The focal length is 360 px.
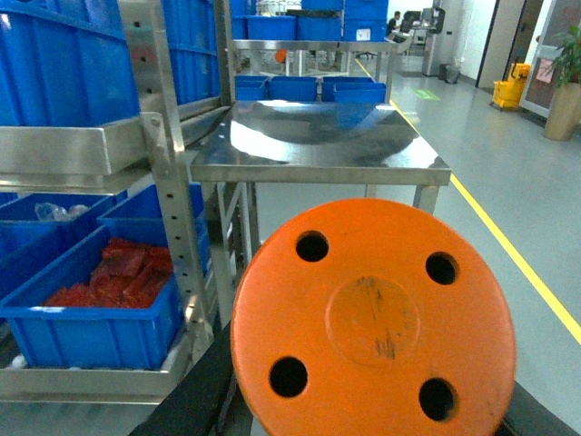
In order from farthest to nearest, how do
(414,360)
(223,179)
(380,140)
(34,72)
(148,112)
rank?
(380,140) → (223,179) → (148,112) → (34,72) → (414,360)

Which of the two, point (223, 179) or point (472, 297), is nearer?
point (472, 297)

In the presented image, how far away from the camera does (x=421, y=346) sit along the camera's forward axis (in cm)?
7.1

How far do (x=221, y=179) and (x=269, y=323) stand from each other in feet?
2.38

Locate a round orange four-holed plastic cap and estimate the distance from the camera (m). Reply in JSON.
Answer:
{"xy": [374, 320], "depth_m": 0.073}

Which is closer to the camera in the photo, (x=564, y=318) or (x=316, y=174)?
(x=316, y=174)

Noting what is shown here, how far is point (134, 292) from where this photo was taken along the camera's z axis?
38.58 inches

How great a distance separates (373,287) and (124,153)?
0.60m

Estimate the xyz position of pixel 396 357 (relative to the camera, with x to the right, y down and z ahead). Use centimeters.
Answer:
(1.9, 2.6, 7.1)

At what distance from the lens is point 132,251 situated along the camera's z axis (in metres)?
1.14

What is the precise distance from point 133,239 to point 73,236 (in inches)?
9.49

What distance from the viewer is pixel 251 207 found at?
1.47 meters

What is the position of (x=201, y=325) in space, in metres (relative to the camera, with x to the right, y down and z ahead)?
(-0.240, 0.251, 0.907)

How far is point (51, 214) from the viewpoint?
4.562 feet

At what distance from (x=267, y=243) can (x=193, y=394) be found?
0.105 ft

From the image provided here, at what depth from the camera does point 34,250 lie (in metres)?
1.08

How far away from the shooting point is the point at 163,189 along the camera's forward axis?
703 mm

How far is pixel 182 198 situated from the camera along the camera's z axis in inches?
28.42
